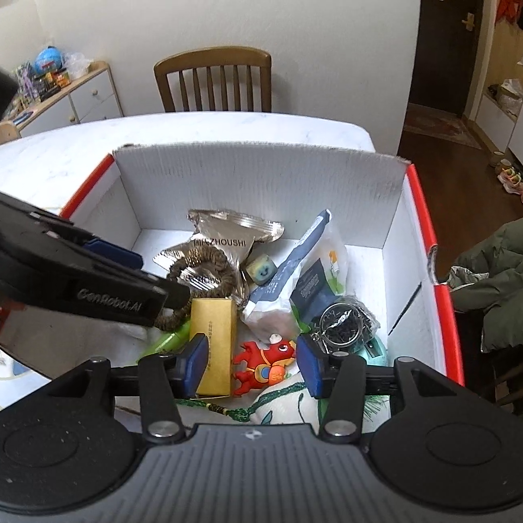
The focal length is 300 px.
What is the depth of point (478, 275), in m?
0.515
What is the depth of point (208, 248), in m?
0.244
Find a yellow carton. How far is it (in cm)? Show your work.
Pixel: (214, 316)
Edge pixels: (211, 396), (214, 298)
Span in pixels = sqrt((214 - 211)**2 + (396 - 298)**2) = 98 px
Actual span ~ 7.0 cm
Depth = focal length * actual span / span in pixels = 300 * 7.0 / 98 = 21.4 cm
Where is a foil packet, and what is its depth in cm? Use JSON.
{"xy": [231, 231], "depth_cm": 26.6}
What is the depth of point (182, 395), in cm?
8.9
